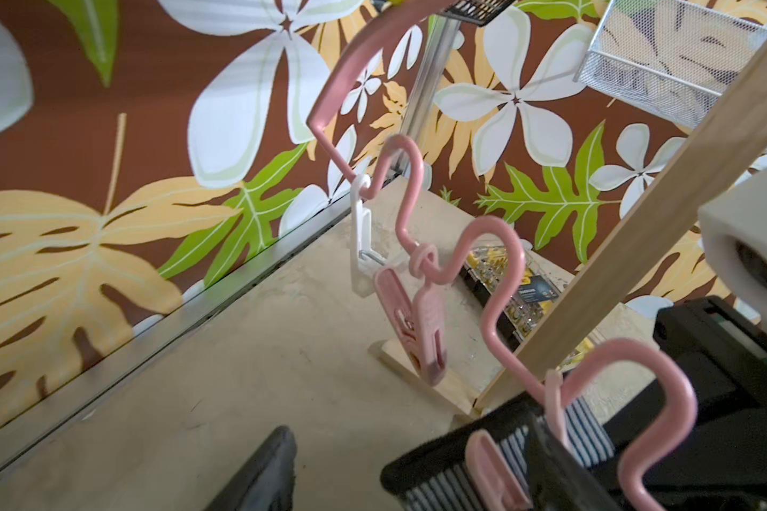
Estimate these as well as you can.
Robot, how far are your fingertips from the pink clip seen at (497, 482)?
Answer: 4 centimeters
